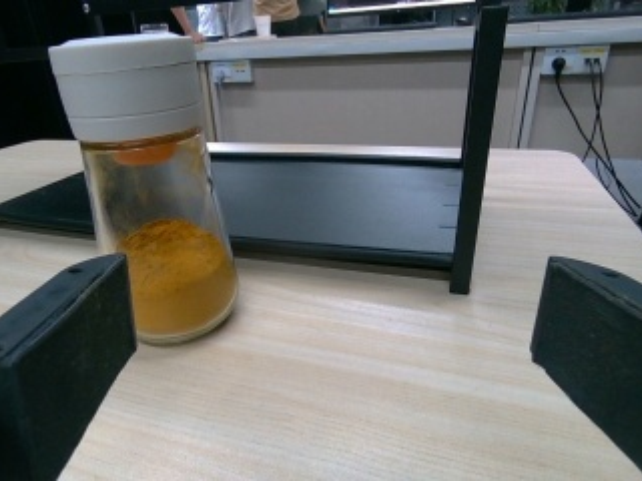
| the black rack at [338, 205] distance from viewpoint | 17.3 inches |
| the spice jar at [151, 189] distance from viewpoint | 8.7 inches |
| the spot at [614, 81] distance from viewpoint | 55.4 inches |
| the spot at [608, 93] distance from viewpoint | 56.1 inches |
